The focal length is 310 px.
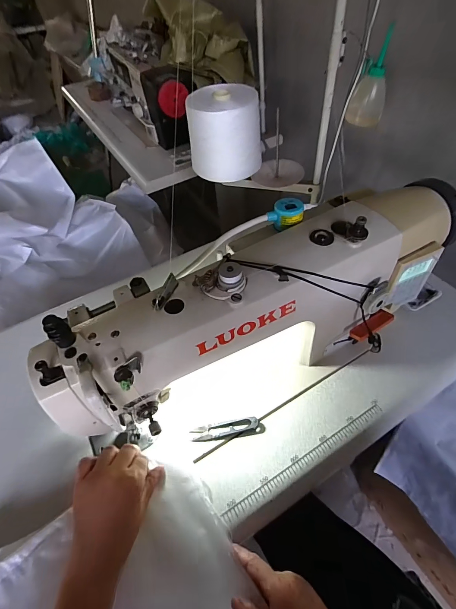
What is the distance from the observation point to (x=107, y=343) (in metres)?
0.305

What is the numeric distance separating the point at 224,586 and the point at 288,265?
1.208 ft

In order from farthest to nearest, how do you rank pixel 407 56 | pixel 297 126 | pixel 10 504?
pixel 297 126, pixel 407 56, pixel 10 504

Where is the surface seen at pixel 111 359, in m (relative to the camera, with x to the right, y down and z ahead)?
(-0.110, 0.052, 0.297)

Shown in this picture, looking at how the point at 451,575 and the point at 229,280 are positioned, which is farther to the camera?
the point at 451,575

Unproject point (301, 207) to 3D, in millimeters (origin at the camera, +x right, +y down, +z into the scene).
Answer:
(100, -130, 420)

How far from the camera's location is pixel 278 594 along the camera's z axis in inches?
12.42

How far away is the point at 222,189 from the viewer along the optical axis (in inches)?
52.06

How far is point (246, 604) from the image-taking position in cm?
32.9

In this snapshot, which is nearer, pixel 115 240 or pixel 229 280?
pixel 229 280

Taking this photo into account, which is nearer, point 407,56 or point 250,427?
point 250,427

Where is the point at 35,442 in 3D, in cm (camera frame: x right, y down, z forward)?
(-28.9, 20.7, 47.2)

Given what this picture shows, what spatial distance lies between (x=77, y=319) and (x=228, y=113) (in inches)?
20.55

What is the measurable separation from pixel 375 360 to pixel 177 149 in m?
0.957

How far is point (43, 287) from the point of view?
0.945 meters

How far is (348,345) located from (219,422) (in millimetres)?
256

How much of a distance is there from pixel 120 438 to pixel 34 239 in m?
0.863

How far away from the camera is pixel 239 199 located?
133.0 centimetres

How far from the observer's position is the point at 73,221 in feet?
3.944

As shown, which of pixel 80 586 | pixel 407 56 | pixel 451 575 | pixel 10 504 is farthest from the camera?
pixel 451 575

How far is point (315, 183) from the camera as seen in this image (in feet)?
2.418

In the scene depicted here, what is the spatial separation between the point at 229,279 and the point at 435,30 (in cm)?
79.2

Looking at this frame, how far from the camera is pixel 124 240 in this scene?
1.055m
